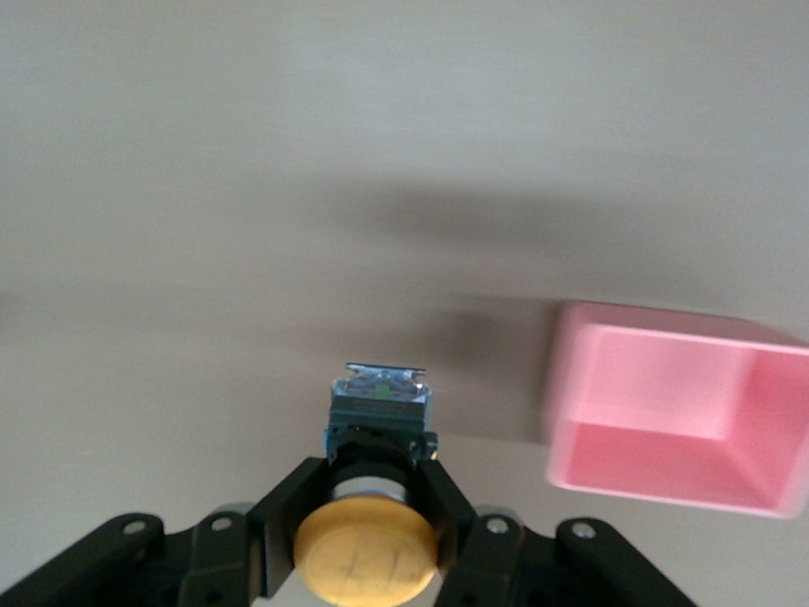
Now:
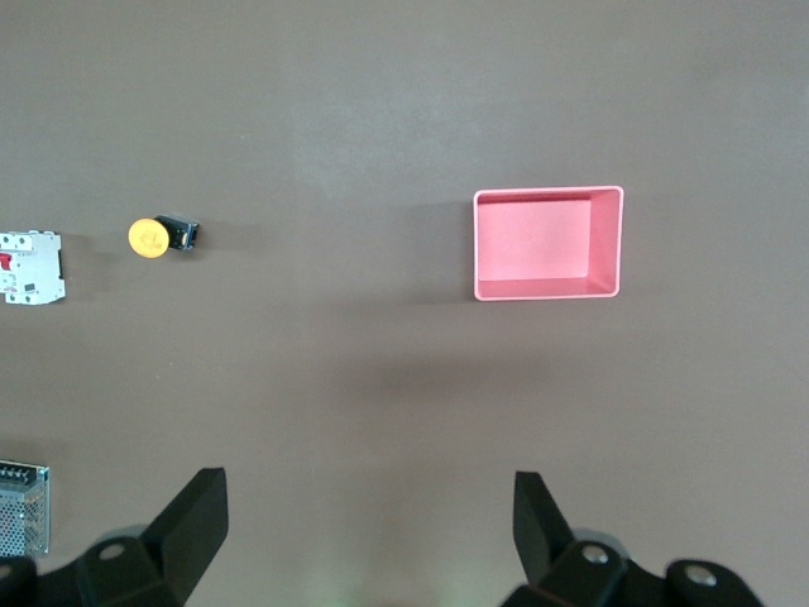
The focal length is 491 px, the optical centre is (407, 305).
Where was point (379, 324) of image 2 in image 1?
hidden
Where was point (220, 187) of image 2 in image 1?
[166, 223]
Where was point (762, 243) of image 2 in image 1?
out of view
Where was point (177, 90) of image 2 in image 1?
[101, 52]
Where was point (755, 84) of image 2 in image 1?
out of view
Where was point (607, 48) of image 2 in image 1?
out of view
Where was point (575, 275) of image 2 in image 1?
[700, 433]
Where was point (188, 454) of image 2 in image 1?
hidden
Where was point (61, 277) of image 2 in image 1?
out of view
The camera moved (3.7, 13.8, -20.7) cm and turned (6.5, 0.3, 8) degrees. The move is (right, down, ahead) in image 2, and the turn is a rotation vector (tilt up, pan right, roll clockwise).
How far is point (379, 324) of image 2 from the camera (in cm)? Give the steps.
Match in image 1: hidden, so can't triangulate
Depth by eye ≈ 57.2 cm
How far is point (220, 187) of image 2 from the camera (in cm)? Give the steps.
Match in image 1: (166, 223)
Lens distortion: small
Corrected for the turn = (166, 223) rotated by (-6.5, -0.3, -8) degrees = (160, 313)
Parallax in y = 313 - 187 = 126 px
Pixels from centre = 313 - 305 = 8 px
Depth = (focal length · move down - pixels from centre · move ahead) / parallax = (491 · 13.8 - 8 · (-20.7)) / 126 = (6775.8 - (-165.6)) / 126 = 6941.4 / 126 = 55.1 cm
